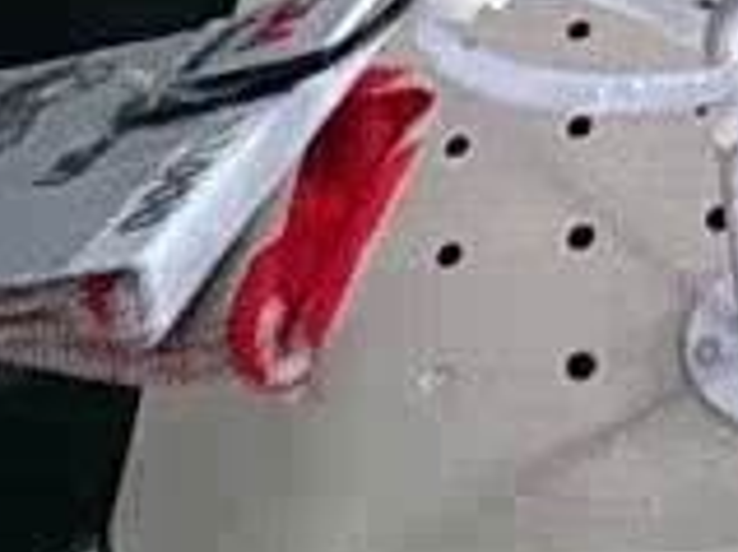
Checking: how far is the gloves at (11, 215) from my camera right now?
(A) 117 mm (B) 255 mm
A
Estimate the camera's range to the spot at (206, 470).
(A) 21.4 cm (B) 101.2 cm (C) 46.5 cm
A
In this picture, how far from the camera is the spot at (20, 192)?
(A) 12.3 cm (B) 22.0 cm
A
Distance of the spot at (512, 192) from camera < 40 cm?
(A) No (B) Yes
B
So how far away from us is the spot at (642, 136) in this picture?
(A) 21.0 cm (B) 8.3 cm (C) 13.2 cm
A
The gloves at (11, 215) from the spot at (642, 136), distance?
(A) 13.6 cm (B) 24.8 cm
A
